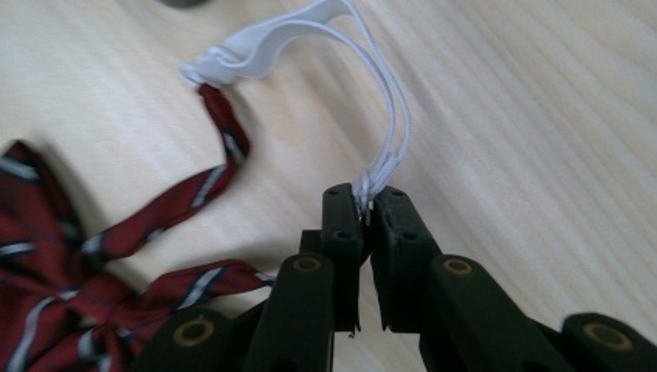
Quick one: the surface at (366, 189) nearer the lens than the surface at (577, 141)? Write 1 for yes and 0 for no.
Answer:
1
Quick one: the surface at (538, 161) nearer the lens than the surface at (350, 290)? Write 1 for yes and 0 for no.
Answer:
0
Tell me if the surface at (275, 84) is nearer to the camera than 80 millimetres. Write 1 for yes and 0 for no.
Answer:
0
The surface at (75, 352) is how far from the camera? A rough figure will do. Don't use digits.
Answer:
one hundred thirty-five millimetres
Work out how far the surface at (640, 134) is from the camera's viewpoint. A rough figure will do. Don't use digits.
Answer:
one hundred thirty millimetres
